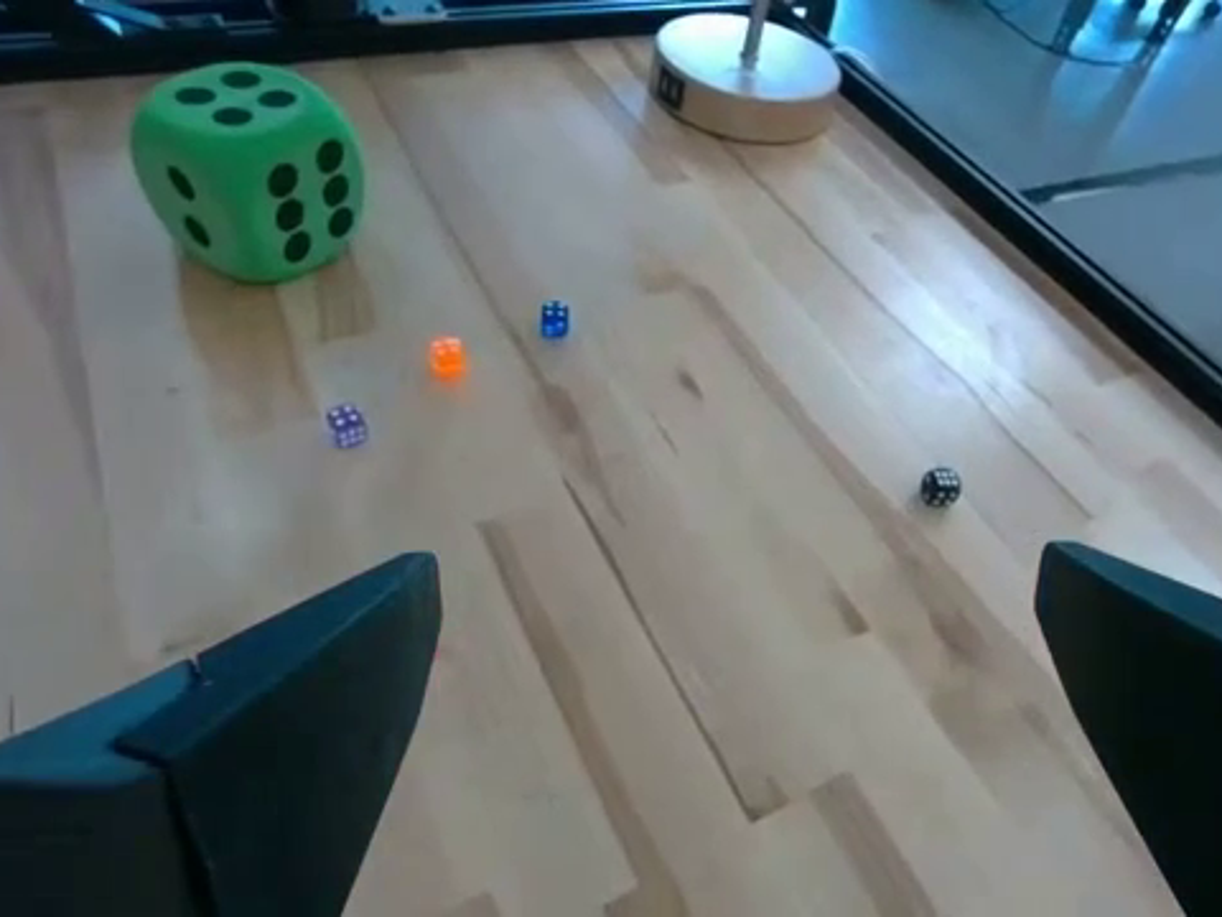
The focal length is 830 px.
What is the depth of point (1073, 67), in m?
3.17
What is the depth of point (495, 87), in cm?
58.9
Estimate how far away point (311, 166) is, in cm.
39.6
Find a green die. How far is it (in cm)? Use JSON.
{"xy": [248, 169], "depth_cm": 37.4}
